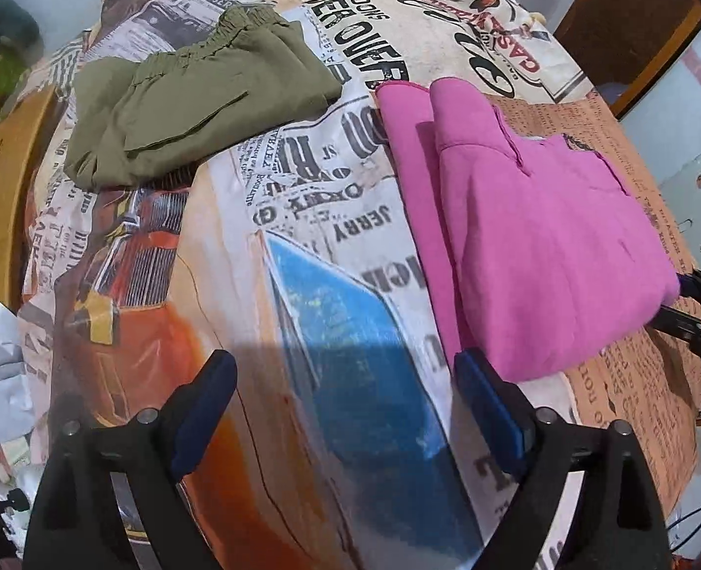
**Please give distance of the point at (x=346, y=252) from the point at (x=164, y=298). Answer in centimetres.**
14.7cm.

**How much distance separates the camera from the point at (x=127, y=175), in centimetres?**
19.5cm.

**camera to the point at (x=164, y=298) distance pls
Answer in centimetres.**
19.3cm.

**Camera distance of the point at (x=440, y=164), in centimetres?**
12.7cm.

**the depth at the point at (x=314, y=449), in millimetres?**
107mm.

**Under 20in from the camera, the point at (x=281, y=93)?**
Yes.

